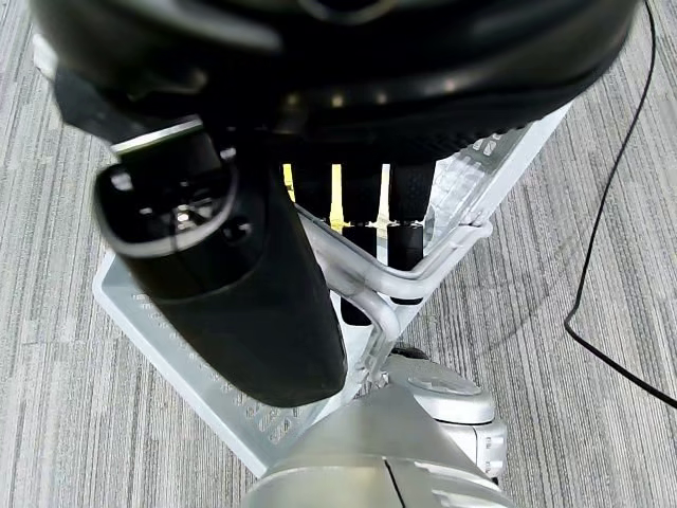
Quick one: depth of the spot at (x=271, y=485)?
(A) 32.9 cm
(B) 15.0 cm
=> (B)
what depth is the spot at (x=554, y=488) at
(A) 32.9 cm
(B) 97.7 cm
(C) 56.7 cm
(D) 19.0 cm
=> (C)
So which is further, the spot at (x=281, y=432) or the spot at (x=510, y=336)?
(A) the spot at (x=510, y=336)
(B) the spot at (x=281, y=432)
=> (A)
